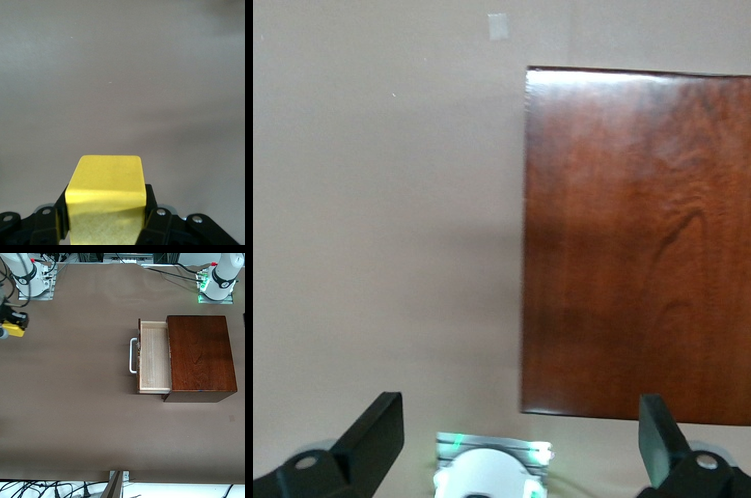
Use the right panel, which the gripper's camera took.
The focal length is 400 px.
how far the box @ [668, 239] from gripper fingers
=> approximately 9.9 inches
